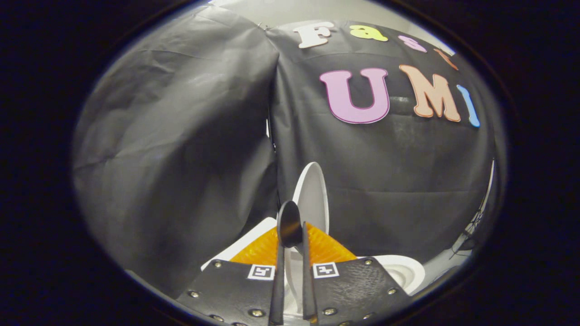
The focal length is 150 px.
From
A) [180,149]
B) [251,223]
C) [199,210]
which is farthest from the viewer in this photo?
[251,223]

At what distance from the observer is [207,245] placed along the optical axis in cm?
36.8

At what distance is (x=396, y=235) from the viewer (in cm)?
58.9

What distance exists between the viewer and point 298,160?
0.69 meters

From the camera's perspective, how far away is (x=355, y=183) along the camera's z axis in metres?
0.66

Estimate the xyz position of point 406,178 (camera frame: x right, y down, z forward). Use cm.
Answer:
(53.8, 5.2, 55.4)

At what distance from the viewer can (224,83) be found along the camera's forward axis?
13.76 inches

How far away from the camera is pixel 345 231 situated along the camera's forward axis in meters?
0.71

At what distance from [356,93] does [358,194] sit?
56.3 centimetres

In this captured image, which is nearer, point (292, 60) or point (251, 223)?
point (251, 223)

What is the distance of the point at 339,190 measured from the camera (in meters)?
0.70

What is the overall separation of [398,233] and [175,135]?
3.439 feet

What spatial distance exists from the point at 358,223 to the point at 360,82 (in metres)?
0.83

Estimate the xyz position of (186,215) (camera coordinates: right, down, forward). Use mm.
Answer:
(-303, 152, 327)

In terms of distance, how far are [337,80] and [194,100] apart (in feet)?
2.12

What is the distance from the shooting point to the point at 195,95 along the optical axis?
0.956 feet

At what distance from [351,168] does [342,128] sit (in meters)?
0.22

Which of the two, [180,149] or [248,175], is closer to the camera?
[180,149]

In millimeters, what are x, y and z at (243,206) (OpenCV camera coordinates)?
(-179, 156, 506)

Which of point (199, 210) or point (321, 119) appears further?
point (321, 119)

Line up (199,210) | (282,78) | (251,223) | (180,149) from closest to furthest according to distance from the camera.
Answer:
(180,149)
(199,210)
(251,223)
(282,78)

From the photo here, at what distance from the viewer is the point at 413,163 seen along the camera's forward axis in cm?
52.9

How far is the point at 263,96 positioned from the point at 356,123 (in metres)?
0.43
